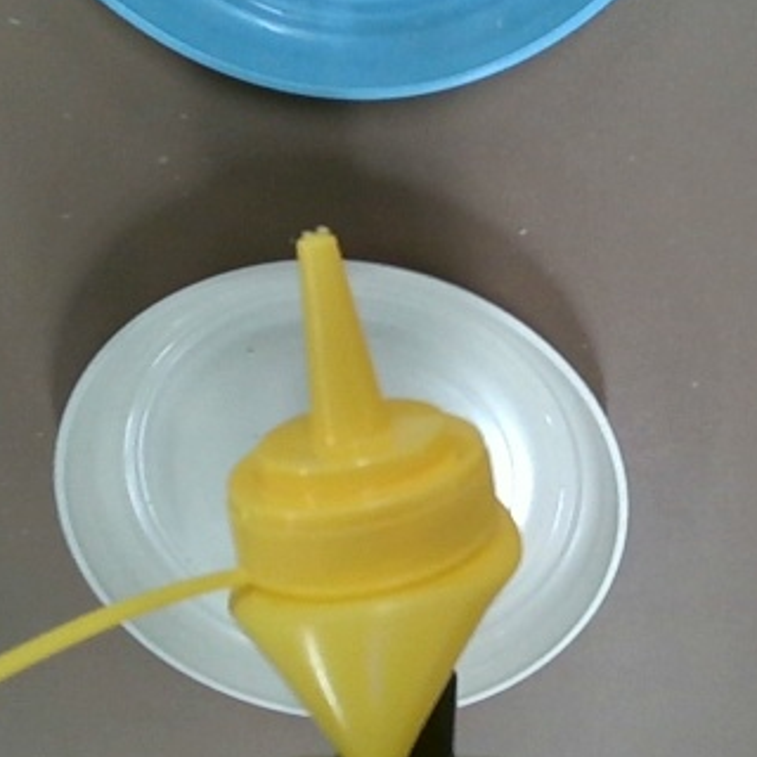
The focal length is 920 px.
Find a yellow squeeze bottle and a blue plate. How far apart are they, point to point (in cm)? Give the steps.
Yellow squeeze bottle: pixel (367, 519), depth: about 11.8 cm
Blue plate: pixel (315, 10), depth: about 24.5 cm
Gap in the image plane: about 12.2 cm
Depth gap = 24.5 - 11.8 = 12.7 cm
Straight-line distance = sqrt(gap in the image plane^2 + depth gap^2) = sqrt(12.2^2 + 12.7^2) = 17.6 cm
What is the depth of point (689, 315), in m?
0.308
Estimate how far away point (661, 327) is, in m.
0.310
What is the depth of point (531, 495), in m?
0.336
